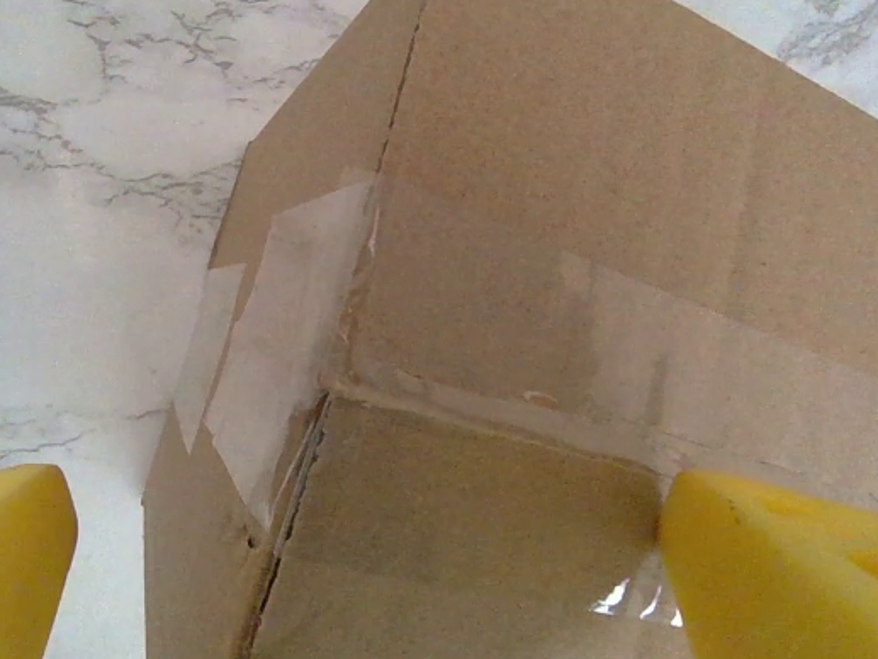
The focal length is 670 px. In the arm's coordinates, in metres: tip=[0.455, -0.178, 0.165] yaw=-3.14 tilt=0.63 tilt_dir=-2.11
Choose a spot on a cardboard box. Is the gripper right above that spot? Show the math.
Cardboard box: pixel (554, 253)
Where the gripper would land: (367, 504)
Error right in the image ≈ 0.020 m
Error up in the image ≈ 0.036 m
Image right, in the arm's axes = (cos(yaw), sin(yaw)) = (cos(-3.14), sin(-3.14)) = (-1.000, -0.002)
Image up, in the arm's axes = (-sin(yaw), cos(yaw)) = (0.002, -1.000)
Move = error right × image right + error up × image up = 0.020 × (-1.000, -0.002) + 0.036 × (0.002, -1.000) = (-0.020, -0.036) m
Target = tip + move = (0.455, -0.178) + (-0.020, -0.036) = (0.435, -0.214) m
Length of the move = √((-0.020)² + (-0.036)²) = 0.041 m
Lined up (within 0.02 m)? 0.041 ≥ 0.02, so no
